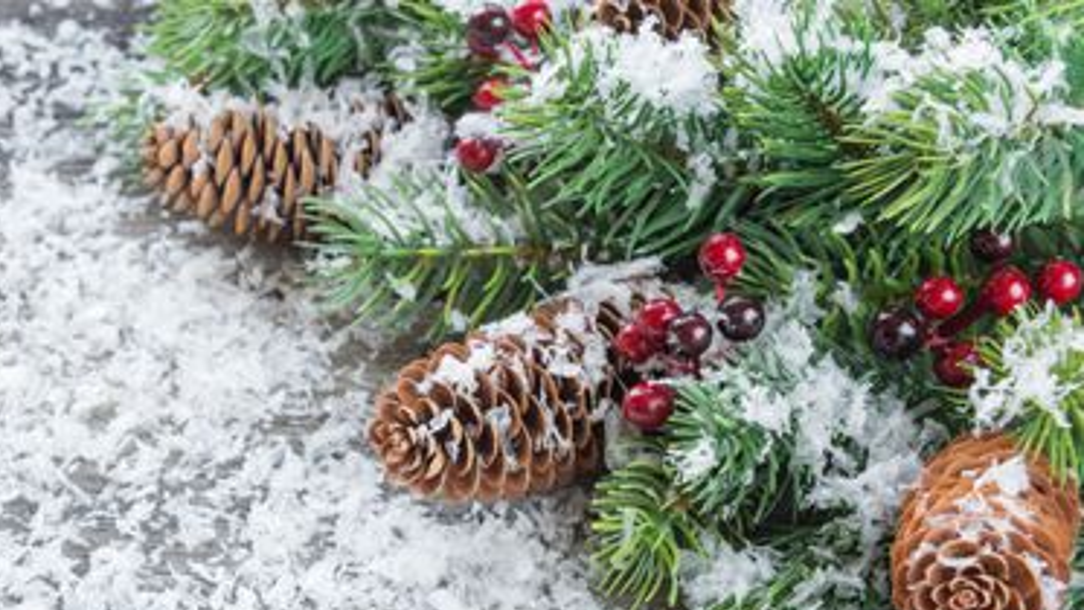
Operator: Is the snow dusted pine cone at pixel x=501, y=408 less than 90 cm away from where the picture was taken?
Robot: Yes.
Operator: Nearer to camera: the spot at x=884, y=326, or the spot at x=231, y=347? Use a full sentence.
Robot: Of the spot at x=884, y=326 and the spot at x=231, y=347, nearest the camera position is the spot at x=884, y=326.
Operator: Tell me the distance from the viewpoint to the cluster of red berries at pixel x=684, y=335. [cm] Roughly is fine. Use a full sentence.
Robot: The distance from the camera to the cluster of red berries at pixel x=684, y=335 is 57 cm.
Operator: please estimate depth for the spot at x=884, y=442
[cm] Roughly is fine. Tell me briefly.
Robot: The scene depth at the spot at x=884, y=442 is 56 cm.
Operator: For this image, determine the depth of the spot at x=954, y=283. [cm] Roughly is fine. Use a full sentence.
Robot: The z-distance from the camera to the spot at x=954, y=283 is 56 cm.
